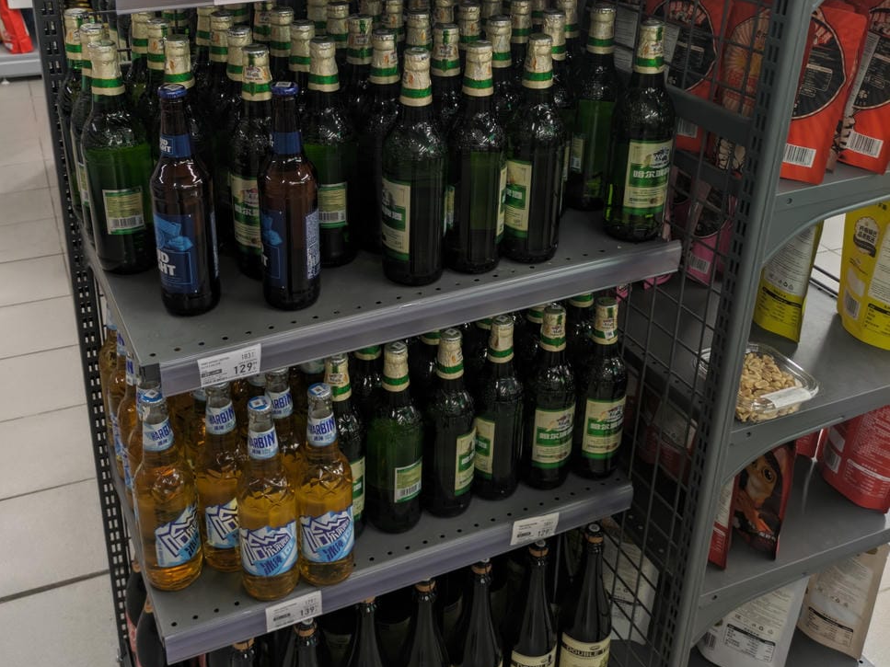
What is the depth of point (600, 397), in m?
1.29
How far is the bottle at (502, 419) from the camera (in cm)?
128.4
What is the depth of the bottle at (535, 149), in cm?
112.0
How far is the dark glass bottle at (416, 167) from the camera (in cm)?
109.2
